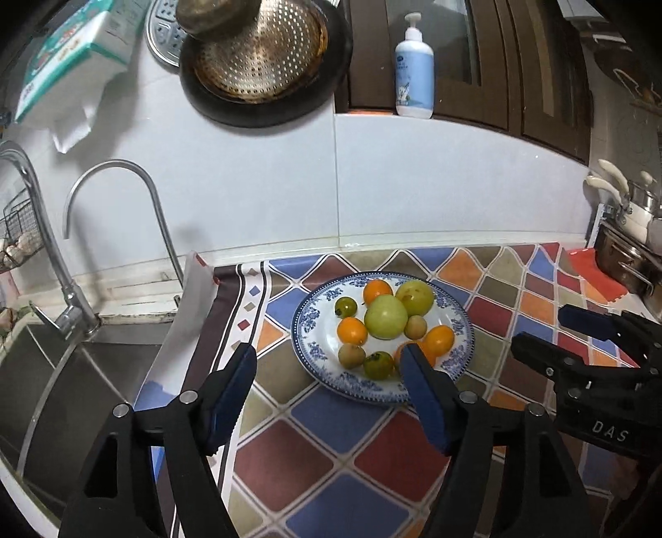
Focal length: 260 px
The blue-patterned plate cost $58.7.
(1) Tell me the distance from the camera to the soap bottle @ <413, 70>. (in cm)
Solution: About 25.5 centimeters.
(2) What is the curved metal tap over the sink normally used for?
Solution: Running water for washing
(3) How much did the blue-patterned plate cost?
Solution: The blue-patterned plate cost $58.7.
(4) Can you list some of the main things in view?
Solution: Plate of fruit, sink, taps, pan, pump bottle, tissue pack, pots, robot grippers
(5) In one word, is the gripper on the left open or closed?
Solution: Open
(6) Is the spot at <248, 250> farther from the camera than the spot at <198, 185>, or is it the other way around?
Solution: The spot at <248, 250> is further away.
(7) How far away from the viewer does the spot at <483, 260> sit in cm?
Solution: About 38.4 centimeters.
(8) If you stretched a string from the soap bottle @ <413, 70> straight to the spot at <483, 260>, how long would it be in cm?
Solution: Looks like 33.0 centimeters.
